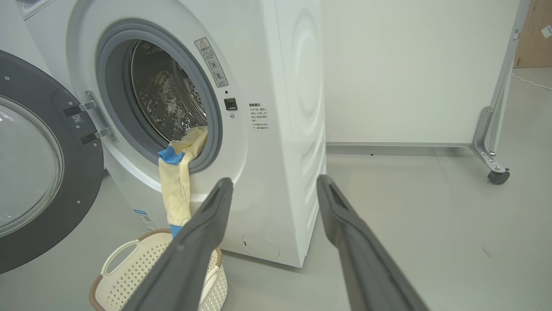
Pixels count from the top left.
The depth of point [116, 104] is 52.7 cm.
The depth of point [268, 11] is 30.1 cm.
The depth of point [250, 207] is 50.6 cm.
The depth of point [238, 174] is 46.9 cm.
The depth of point [513, 157] is 88.2 cm.
The depth of point [419, 65] is 80.8 cm.
Point [396, 183] has a depth from the camera of 85.8 cm.
